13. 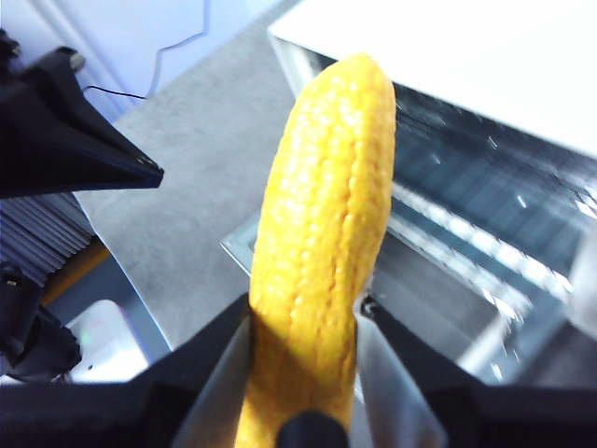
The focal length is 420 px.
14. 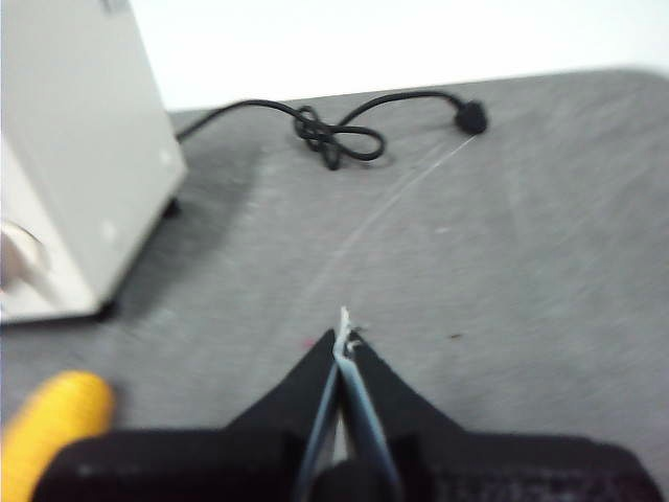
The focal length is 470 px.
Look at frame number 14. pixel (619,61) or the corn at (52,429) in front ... The corn at (52,429)
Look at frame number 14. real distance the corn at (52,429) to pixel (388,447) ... 22.8 centimetres
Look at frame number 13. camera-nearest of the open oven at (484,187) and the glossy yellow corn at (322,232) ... The glossy yellow corn
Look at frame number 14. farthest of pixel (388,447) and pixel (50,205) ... Pixel (50,205)
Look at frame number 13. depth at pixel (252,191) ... 56.4 centimetres
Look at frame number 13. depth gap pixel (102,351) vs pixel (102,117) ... 25.6 centimetres
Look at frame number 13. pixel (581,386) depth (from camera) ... 32.6 centimetres
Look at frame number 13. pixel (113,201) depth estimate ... 64.2 centimetres
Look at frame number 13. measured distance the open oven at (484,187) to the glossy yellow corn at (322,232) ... 38.4 centimetres
